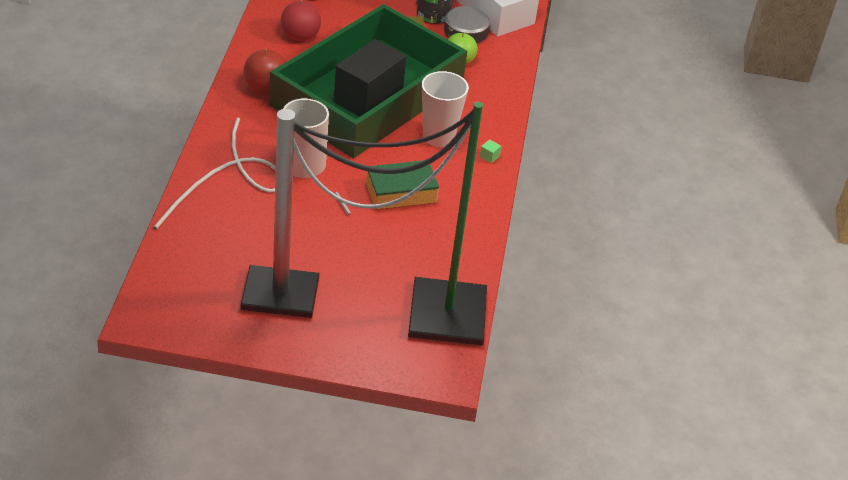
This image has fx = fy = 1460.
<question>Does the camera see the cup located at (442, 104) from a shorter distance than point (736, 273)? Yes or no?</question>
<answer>Yes</answer>
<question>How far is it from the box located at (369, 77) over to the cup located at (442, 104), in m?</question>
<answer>0.15 meters</answer>
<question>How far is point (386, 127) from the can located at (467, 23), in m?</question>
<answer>0.34 meters</answer>
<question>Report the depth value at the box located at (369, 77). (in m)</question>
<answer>2.52 meters</answer>
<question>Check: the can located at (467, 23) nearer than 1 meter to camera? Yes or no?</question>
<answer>No</answer>
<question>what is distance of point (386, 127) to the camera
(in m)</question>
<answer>2.53 meters</answer>
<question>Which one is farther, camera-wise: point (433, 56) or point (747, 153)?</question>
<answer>Point (747, 153)</answer>
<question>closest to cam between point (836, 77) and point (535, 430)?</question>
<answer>Point (535, 430)</answer>
